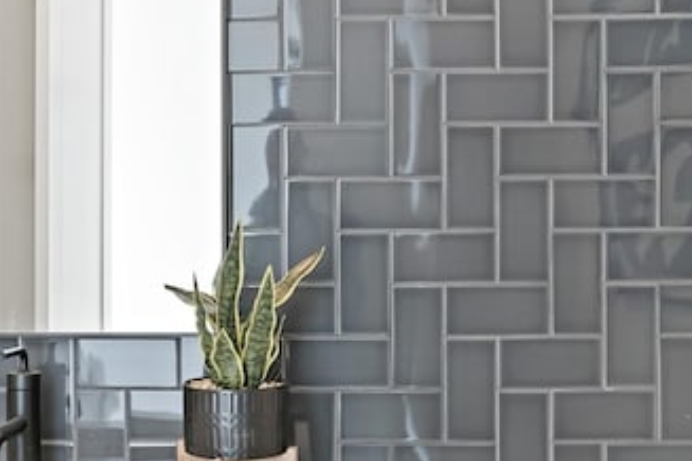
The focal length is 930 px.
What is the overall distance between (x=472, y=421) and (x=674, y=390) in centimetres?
30

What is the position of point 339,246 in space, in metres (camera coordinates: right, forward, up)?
(-0.01, 1.40, -0.02)

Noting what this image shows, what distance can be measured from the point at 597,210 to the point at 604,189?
0.11 ft

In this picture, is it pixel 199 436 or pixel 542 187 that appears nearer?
pixel 199 436

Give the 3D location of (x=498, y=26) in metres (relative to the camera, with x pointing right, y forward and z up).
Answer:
(0.22, 1.43, 0.30)

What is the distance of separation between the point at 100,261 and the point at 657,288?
82cm

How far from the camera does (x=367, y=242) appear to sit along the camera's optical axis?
4.59ft

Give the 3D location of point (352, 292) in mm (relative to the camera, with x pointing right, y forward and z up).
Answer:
(8, 1392, -94)

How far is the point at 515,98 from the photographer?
1421 millimetres

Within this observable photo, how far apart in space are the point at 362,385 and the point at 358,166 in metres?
0.33

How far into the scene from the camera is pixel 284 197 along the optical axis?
1399 millimetres

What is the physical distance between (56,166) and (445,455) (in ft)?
2.38

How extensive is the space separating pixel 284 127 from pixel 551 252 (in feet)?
1.43

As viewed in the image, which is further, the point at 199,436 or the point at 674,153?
the point at 674,153

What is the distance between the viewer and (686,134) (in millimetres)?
1429

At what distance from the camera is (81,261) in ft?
4.50

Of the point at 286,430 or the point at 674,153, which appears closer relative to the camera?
the point at 286,430

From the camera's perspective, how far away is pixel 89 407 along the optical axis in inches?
53.9

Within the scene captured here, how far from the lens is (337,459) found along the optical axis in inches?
54.1

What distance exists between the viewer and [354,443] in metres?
1.38

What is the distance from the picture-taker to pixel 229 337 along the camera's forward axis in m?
1.17
